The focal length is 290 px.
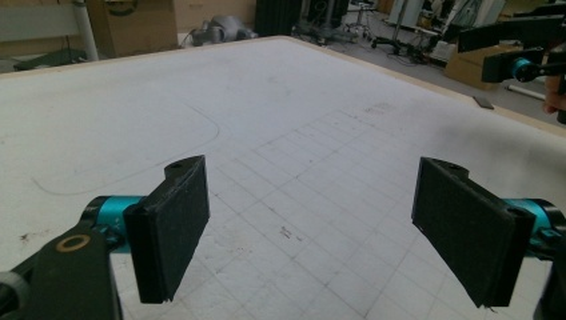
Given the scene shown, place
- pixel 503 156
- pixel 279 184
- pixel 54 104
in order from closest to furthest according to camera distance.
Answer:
pixel 279 184
pixel 54 104
pixel 503 156

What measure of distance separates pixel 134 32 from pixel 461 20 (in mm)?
3250

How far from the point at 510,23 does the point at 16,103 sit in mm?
485

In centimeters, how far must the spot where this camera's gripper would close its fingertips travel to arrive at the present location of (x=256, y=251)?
7.8

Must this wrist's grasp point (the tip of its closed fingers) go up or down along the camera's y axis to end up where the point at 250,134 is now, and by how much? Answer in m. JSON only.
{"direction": "up", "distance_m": 0.030}

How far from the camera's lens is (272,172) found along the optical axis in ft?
0.76

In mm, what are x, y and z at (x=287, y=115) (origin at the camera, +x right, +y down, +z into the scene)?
(6, -47, 316)

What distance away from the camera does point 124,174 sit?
20.8 cm

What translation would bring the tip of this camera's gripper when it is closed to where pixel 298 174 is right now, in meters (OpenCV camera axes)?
(0.002, 0.006, 0.122)

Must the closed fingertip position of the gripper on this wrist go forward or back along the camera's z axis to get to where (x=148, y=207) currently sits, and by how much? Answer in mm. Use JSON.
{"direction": "back", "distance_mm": 47}

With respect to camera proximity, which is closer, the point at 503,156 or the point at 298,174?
the point at 298,174

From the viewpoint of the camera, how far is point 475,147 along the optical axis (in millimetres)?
313

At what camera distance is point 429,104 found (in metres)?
0.40

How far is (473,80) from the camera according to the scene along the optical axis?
257.4 centimetres

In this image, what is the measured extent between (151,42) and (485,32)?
240.2 cm

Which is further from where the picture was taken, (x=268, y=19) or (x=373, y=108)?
(x=268, y=19)

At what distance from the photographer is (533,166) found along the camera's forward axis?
29.6 centimetres

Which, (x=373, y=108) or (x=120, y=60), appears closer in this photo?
(x=373, y=108)

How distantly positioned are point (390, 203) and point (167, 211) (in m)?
0.19

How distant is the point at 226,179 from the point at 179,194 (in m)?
0.14

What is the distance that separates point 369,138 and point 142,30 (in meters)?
2.33

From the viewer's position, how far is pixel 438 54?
300.3cm

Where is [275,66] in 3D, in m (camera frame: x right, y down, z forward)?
(-0.010, -0.145, 0.450)

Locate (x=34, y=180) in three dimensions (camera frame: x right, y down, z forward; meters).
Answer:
(-0.166, 0.015, 0.192)

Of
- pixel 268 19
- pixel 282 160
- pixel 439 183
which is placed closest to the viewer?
pixel 439 183

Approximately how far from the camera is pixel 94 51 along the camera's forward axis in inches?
65.28

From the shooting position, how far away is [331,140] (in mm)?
284
